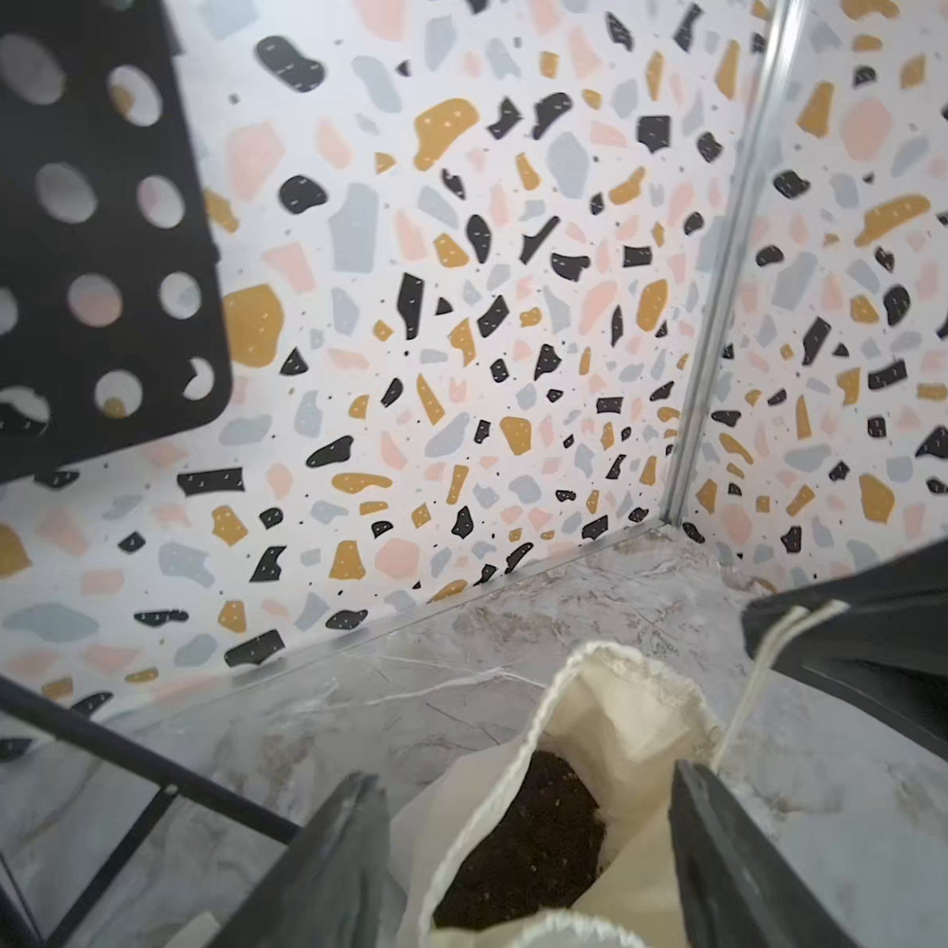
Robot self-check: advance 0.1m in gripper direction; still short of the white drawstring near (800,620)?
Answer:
no
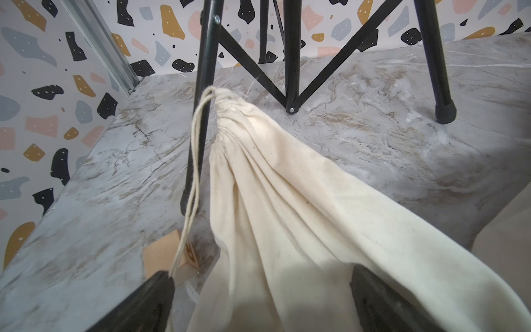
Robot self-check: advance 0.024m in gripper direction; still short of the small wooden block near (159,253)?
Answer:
yes
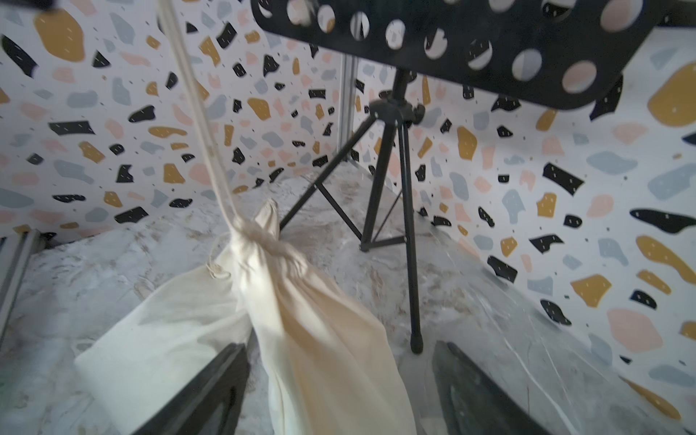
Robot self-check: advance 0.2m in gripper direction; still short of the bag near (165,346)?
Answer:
no
